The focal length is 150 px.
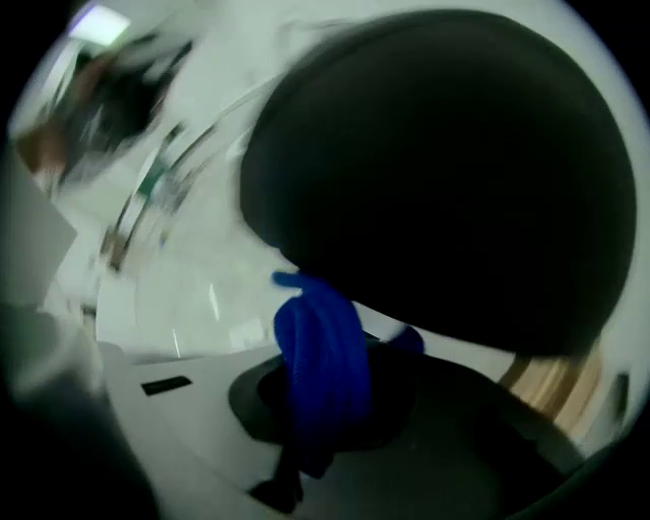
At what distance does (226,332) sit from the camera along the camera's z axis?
788mm

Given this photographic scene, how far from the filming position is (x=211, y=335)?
2.630 feet

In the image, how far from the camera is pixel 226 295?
0.859m

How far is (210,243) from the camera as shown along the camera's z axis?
100.6cm

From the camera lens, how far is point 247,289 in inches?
33.31

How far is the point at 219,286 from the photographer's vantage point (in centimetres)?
88.5

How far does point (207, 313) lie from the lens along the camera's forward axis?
0.845m
